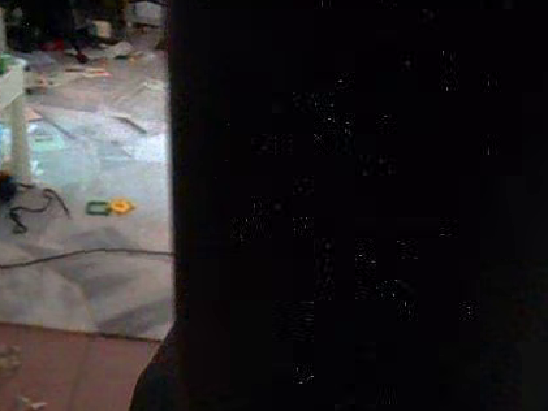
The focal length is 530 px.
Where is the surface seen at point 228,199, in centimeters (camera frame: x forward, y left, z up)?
(6.0, 0.5, 0.1)

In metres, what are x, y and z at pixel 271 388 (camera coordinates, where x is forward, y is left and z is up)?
(0.065, 0.000, -0.022)

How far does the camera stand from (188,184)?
0.061 m

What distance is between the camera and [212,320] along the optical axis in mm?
64

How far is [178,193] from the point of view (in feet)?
0.206

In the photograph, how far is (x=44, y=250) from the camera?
51.78 inches

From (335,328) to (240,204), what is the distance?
1.8 cm

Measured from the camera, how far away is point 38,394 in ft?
3.092

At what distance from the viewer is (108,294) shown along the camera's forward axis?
1216mm

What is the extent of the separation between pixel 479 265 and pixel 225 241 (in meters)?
0.028

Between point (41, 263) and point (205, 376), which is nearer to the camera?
point (205, 376)

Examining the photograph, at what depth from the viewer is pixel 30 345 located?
3.410 feet

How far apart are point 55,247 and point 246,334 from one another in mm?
1391

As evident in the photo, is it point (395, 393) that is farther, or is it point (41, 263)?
point (41, 263)

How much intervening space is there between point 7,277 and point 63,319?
204mm

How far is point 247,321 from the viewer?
6.4 centimetres

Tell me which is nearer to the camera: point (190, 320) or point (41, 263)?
point (190, 320)

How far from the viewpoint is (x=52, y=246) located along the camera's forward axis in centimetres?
133.6

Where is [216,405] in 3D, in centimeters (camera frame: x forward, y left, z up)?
(6.7, 0.7, -2.6)

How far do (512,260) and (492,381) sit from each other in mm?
15
